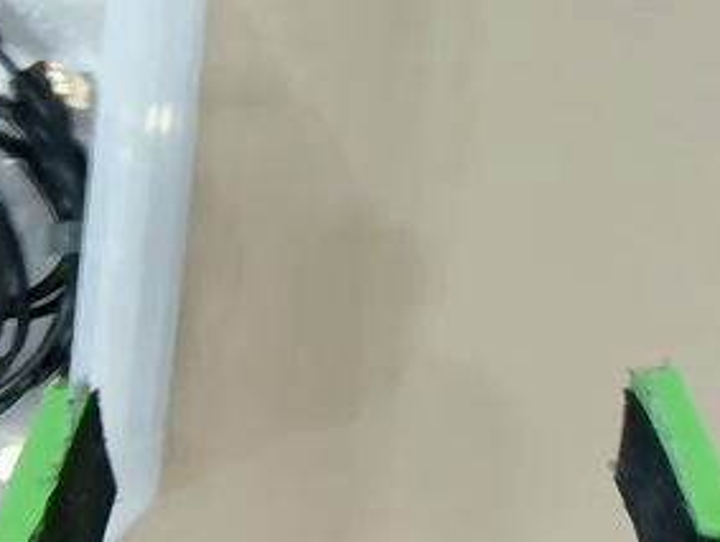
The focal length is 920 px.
Query: pixel x=67, y=148 further than 200 mm from cam
(a) Yes (b) No
Result: (a) Yes
Query: camera to pixel x=461, y=418 distance pls
(a) 415 mm (b) 257 mm
Result: (a) 415 mm
Query: Say which is more distant from the camera: pixel x=192, y=235 or pixel x=128, y=133.
(a) pixel x=192, y=235 (b) pixel x=128, y=133
Result: (a) pixel x=192, y=235
Query: Which of these two is further from the camera: pixel x=321, y=461, pixel x=128, y=321?
(a) pixel x=321, y=461 (b) pixel x=128, y=321
Result: (a) pixel x=321, y=461
